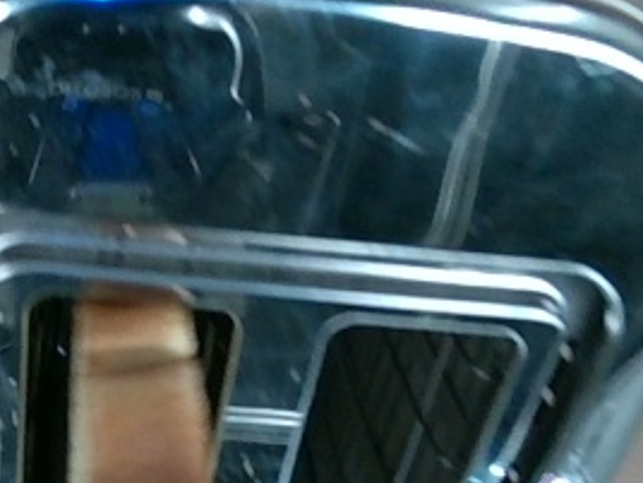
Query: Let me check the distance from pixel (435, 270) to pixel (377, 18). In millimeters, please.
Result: About 44 millimeters.
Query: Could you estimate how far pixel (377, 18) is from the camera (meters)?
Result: 0.143 meters or so.
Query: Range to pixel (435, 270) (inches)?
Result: Close to 6.4 inches.
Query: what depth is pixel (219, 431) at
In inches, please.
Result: Depth: 6.9 inches.
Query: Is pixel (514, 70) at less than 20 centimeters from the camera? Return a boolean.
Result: true
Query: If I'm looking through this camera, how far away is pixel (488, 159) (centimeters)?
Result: Pixel (488, 159) sits about 15.6 centimeters away.
